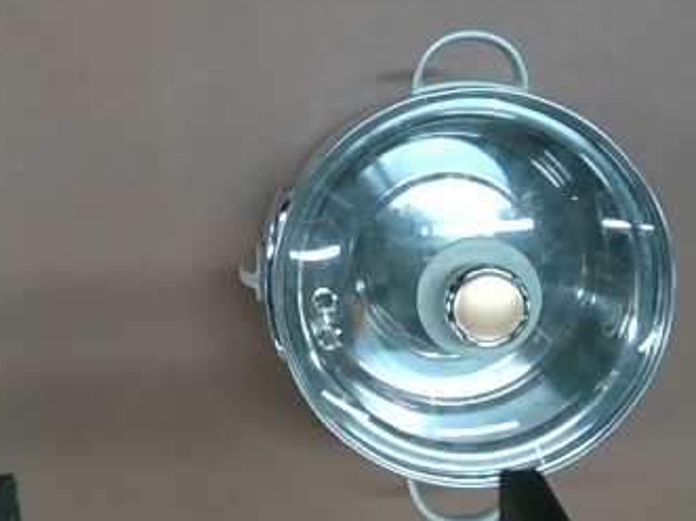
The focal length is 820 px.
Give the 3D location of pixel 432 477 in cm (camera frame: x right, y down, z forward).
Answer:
(5.0, 13.0, 50.5)

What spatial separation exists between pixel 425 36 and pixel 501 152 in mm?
117

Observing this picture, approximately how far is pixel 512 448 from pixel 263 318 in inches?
8.17

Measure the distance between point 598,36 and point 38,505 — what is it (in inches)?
21.99

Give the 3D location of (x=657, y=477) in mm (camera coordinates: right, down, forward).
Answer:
(237, 166, 649)

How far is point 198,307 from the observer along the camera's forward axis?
2.043 ft

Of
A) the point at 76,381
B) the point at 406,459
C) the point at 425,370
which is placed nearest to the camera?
the point at 406,459

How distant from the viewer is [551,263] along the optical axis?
577 mm

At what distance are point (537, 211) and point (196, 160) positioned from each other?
25.1 cm

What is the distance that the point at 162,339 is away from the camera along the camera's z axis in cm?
62.5

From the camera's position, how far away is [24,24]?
1.934ft

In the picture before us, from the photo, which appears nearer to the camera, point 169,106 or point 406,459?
point 406,459

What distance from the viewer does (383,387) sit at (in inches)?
22.24

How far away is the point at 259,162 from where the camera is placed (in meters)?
0.608

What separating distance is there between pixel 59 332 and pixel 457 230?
0.311 meters

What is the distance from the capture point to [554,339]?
1.884ft

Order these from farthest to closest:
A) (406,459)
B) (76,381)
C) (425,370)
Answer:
(76,381), (425,370), (406,459)

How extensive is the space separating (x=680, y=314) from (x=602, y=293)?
0.416 feet

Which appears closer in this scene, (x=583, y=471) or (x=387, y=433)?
(x=387, y=433)

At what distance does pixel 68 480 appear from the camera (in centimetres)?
63.8

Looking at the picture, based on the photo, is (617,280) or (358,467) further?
(358,467)

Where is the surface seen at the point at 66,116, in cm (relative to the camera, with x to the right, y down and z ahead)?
(-21.3, -10.9, 60.0)

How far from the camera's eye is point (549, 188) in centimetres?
54.2
